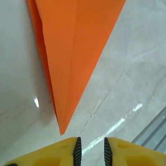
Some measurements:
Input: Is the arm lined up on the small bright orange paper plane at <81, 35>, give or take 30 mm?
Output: no
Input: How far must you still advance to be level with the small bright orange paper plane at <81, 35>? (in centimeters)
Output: 5.6 cm
